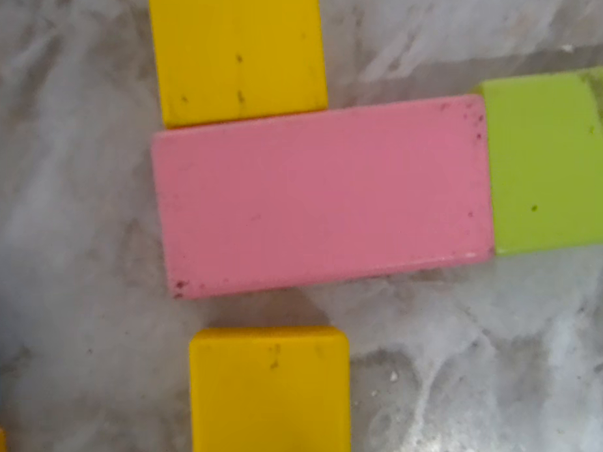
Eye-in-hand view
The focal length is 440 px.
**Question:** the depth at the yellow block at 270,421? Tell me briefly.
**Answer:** Close to 0.080 m.

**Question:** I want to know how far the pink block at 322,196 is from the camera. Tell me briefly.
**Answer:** It's about 0.078 m away.

